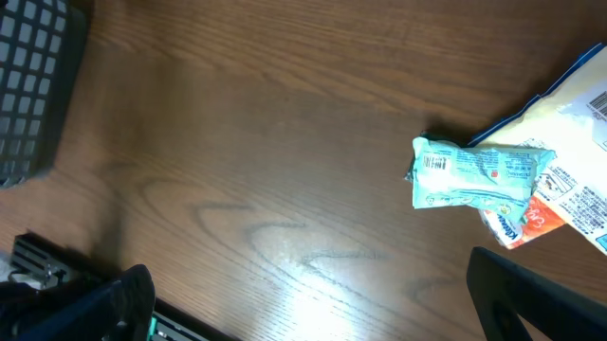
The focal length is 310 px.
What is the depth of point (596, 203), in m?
0.289
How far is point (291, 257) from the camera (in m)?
0.433
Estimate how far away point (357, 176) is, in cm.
40.5
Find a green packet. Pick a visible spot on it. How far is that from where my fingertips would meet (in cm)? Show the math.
Where the fingertips would meet: at (300, 282), depth ≈ 9.5 cm
Green packet: at (481, 176), depth ≈ 30.8 cm
Ahead = object depth - fingertip depth = 30.8 - 9.5 = 21.3 cm
Right of the fingertips ≈ 18.2 cm
Down from the fingertips ≈ -2.7 cm
Distance = √(ahead² + right² + down²) = √(21.3² + 18.2² + (-2.7)²) = 28.1 cm
